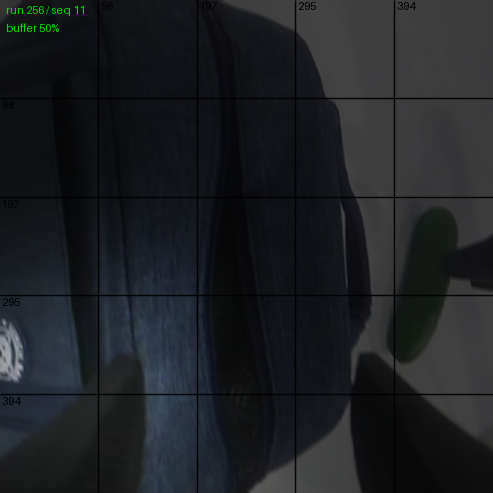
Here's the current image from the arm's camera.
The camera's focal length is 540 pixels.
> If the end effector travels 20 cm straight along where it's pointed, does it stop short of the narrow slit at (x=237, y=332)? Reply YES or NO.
NO.
